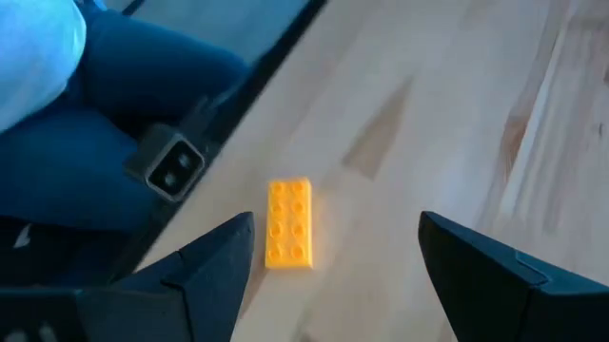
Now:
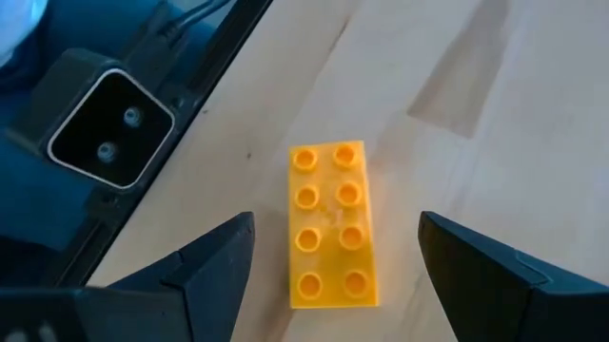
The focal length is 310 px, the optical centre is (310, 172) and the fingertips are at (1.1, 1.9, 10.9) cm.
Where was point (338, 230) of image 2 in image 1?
[291, 226]
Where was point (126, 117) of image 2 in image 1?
[179, 159]
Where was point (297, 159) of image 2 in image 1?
[273, 188]
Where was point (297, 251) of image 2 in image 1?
[270, 237]
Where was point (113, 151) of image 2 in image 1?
[172, 178]
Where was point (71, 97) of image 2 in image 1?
[159, 151]
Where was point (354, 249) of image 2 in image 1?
[298, 235]
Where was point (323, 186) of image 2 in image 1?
[285, 203]
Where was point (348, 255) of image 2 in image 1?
[295, 238]
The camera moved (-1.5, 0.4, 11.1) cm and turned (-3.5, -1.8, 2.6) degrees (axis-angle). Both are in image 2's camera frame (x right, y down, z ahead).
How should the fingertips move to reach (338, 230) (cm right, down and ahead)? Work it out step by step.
Match in image 1: (291, 226)
Lens distortion: small
Corrected for the turn = (291, 226) rotated by (3.5, 1.8, -2.6) degrees = (303, 207)
Shift in x = 303 - 338 = -35 px
Pixels from centre = 303 - 310 = -7 px
Depth = (focal length * move right - pixels from centre * move ahead) / shift = (310 * (-1.5) - (-7) * 11.1) / (-35) = (-465 - (-77.7)) / (-35) = -387.3 / (-35) = 11.1 cm
Right of the camera = (x - centre x) * depth / focal length = (338 - 310) * 11.1 / 310 = 1.0 cm
Down from the camera = (y - centre y) * depth / focal length = (230 - 172) * 11.1 / 310 = 2.1 cm
From the fingertips = (right, down, depth) - fingertips = (1.0, 2.1, 11.1) - (1.1, 1.9, 10.9) = (-0.1, 0.2, 0.2) cm
Between the fingers? yes
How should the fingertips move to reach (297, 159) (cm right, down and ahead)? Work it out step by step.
Match in image 1: (273, 188)
Lens distortion: small
Corrected for the turn = (273, 188) rotated by (3.5, 1.8, -2.6) degrees = (283, 170)
Shift in x = 283 - 297 = -14 px
Pixels from centre = 283 - 310 = -27 px
Depth = (focal length * move right - pixels from centre * move ahead) / shift = (310 * (-1.5) - (-27) * 11.1) / (-14) = (-465 - (-299.7)) / (-14) = -165.3 / (-14) = 11.8 cm
Right of the camera = (x - centre x) * depth / focal length = (297 - 310) * 11.8 / 310 = -0.5 cm
Down from the camera = (y - centre y) * depth / focal length = (159 - 172) * 11.8 / 310 = -0.5 cm
From the fingertips = (right, down, depth) - fingertips = (-0.5, -0.5, 11.8) - (1.1, 1.9, 10.9) = (-1.6, -2.4, 0.9) cm
Between the fingers? no
